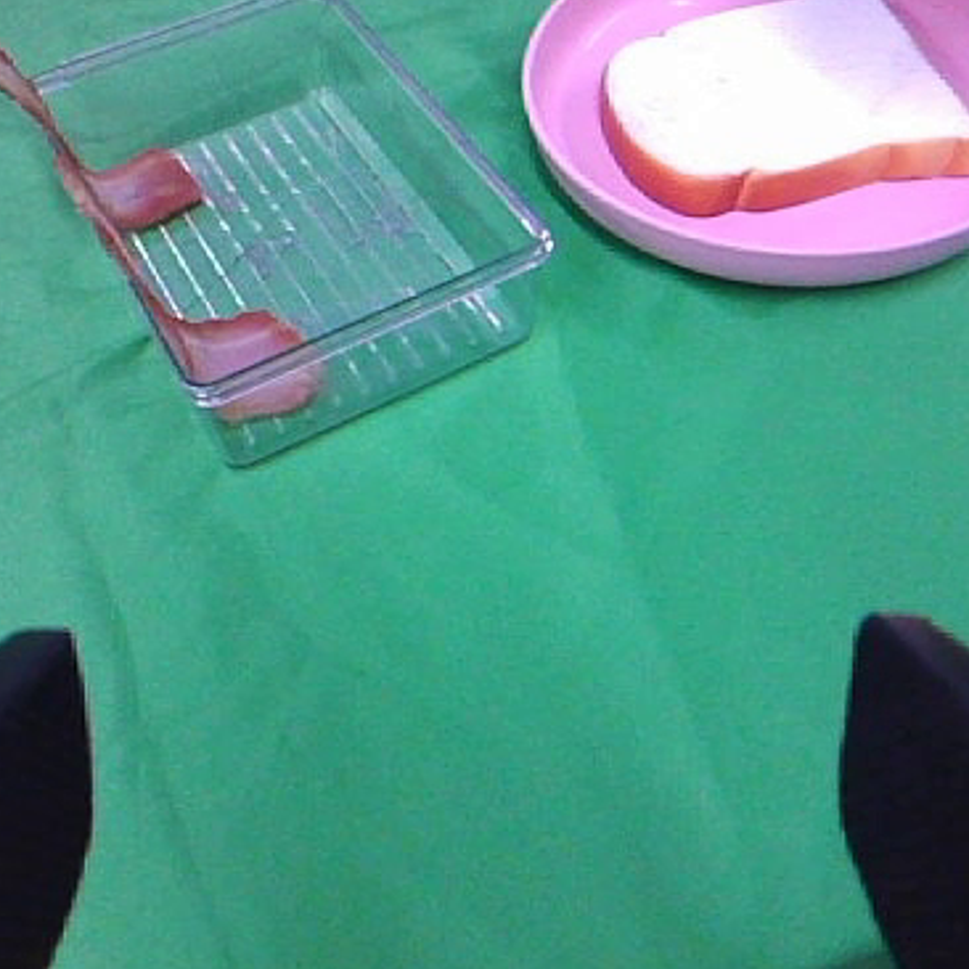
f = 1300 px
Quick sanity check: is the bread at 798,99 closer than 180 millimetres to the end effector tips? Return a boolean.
False
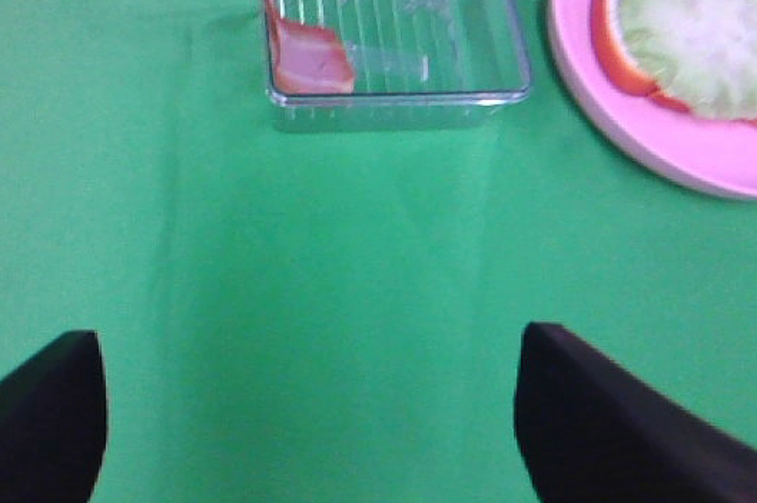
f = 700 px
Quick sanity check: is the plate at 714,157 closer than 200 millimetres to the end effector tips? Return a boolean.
False
